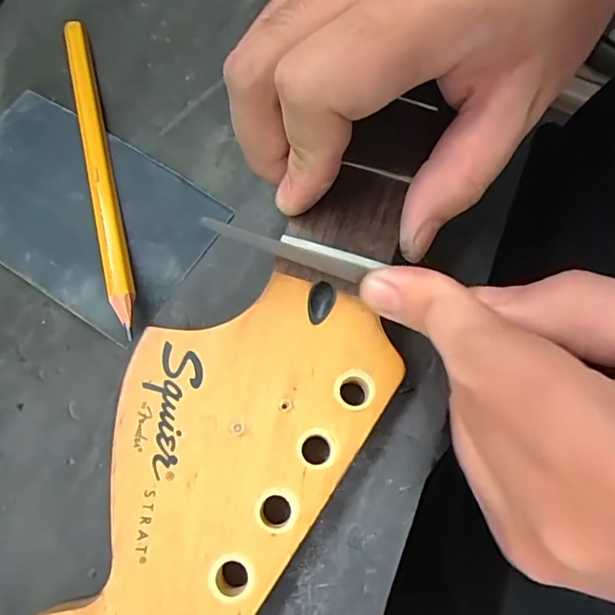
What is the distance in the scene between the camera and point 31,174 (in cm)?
21.5

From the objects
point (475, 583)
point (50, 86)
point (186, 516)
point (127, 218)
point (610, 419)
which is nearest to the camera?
point (610, 419)

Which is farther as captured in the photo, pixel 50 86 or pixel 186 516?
pixel 50 86

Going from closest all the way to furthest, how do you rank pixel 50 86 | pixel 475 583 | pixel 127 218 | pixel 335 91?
pixel 335 91
pixel 127 218
pixel 50 86
pixel 475 583

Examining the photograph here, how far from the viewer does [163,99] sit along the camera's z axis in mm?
233

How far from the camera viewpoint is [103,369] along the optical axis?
7.80 inches

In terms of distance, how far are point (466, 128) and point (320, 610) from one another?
17.3 centimetres

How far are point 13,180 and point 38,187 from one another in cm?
1.3

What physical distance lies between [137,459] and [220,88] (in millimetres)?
163

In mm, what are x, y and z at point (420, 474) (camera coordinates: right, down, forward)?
(42, 62, 192)

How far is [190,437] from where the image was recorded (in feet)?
0.57

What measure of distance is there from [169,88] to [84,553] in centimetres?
19.4

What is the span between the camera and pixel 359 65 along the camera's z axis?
0.14 meters

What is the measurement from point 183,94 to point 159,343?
0.395ft

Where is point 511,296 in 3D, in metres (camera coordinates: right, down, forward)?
(0.066, -0.004, 0.167)

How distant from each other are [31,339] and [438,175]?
166mm

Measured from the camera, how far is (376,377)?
18.2cm

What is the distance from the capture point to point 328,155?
0.16 metres

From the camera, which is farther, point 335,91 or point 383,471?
point 383,471

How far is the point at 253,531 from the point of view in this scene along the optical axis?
167mm

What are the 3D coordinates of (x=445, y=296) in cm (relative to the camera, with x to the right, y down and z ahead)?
(4.2, -0.3, 15.5)

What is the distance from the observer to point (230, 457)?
174mm

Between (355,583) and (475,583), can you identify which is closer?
(355,583)
